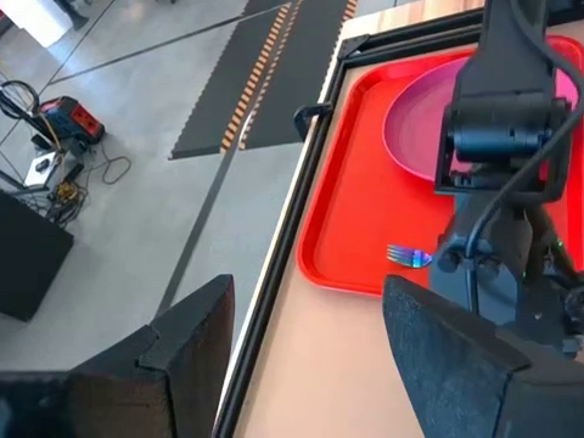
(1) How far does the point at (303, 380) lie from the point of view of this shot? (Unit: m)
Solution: 0.514 m
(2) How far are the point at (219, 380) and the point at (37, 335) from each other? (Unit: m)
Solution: 2.723 m
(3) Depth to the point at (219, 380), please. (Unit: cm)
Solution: 8.6 cm
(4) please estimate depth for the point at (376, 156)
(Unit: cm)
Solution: 66.4 cm
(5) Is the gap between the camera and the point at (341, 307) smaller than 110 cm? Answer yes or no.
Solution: yes
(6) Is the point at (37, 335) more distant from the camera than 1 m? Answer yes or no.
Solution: yes
